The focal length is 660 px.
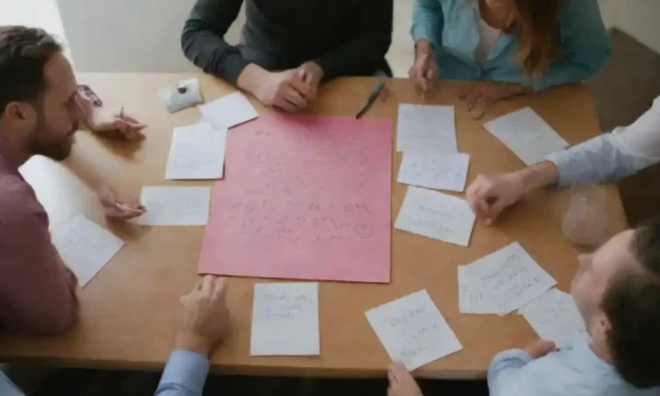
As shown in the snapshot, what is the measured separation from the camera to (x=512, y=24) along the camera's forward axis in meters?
1.58

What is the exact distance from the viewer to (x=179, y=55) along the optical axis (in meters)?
2.50

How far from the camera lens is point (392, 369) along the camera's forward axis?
107cm

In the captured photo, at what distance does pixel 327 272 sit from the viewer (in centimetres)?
120

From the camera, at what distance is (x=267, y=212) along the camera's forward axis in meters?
1.30

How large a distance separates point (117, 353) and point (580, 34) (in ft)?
4.02

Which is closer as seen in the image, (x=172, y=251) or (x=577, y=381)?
(x=577, y=381)

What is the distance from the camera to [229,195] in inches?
52.6

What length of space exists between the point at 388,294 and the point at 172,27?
1.63m

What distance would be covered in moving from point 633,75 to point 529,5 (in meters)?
1.43

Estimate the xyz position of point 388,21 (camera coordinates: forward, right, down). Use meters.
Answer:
(1.76, 0.16, -0.47)

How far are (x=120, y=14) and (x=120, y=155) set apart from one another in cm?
114

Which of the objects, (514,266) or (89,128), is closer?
(514,266)

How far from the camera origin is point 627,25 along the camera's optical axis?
9.21 ft

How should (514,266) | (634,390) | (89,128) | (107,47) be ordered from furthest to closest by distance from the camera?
(107,47)
(89,128)
(514,266)
(634,390)

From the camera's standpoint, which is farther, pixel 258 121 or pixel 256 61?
pixel 256 61

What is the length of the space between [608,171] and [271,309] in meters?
0.76

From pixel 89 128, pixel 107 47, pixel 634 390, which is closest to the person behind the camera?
pixel 634 390

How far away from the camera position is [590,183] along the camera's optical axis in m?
1.36

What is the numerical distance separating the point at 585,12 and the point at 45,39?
1.17 metres

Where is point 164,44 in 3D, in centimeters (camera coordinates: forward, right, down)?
(247, -62, -58)

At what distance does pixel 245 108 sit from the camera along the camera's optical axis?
1521 mm

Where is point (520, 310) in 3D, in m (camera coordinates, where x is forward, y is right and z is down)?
(1.15, 0.33, 0.20)
